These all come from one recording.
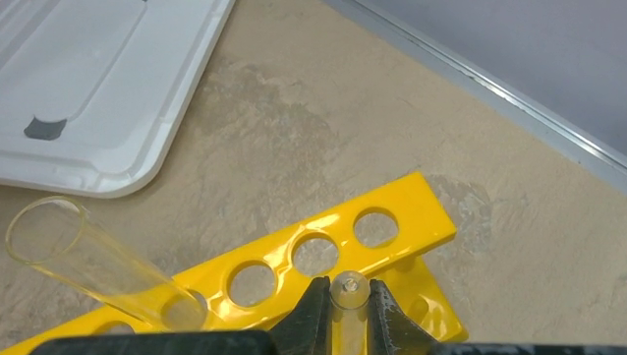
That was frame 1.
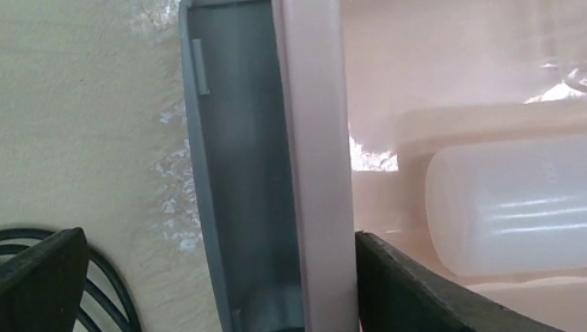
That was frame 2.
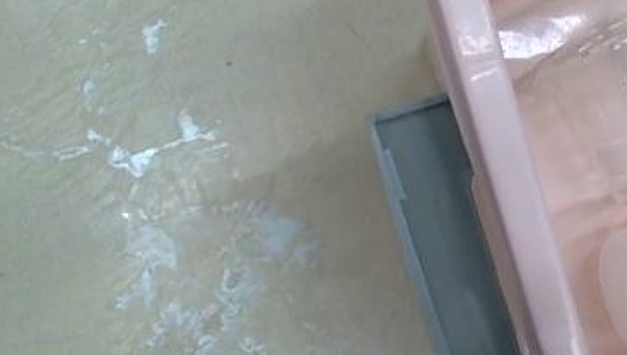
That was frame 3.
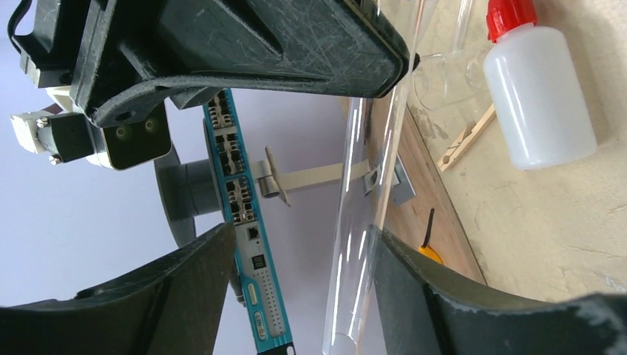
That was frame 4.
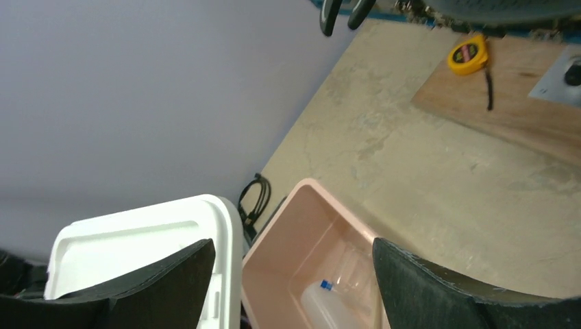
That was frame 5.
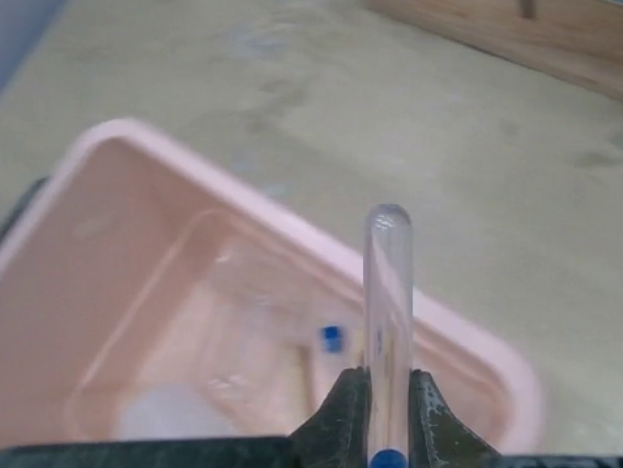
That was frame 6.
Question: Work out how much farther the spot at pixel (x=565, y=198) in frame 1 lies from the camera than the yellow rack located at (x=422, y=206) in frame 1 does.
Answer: I'd say 9.5 centimeters.

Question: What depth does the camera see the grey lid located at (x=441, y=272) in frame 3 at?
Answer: I'd estimate 18.6 centimeters.

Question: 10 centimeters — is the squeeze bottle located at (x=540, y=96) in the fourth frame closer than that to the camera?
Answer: No.

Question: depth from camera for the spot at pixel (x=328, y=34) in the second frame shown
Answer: About 10.1 centimeters.

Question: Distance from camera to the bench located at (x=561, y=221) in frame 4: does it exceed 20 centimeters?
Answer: Yes.

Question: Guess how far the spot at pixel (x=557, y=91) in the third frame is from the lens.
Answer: It's 31.4 centimeters away.

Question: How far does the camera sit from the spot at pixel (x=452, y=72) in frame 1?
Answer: Roughly 40.3 centimeters.

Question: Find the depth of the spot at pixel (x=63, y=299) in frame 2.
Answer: 12.5 centimeters from the camera.

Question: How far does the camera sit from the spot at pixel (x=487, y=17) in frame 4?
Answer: 27.0 centimeters, roughly.

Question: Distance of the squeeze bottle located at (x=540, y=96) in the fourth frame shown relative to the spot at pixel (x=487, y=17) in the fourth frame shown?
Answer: 8.5 centimeters or so.

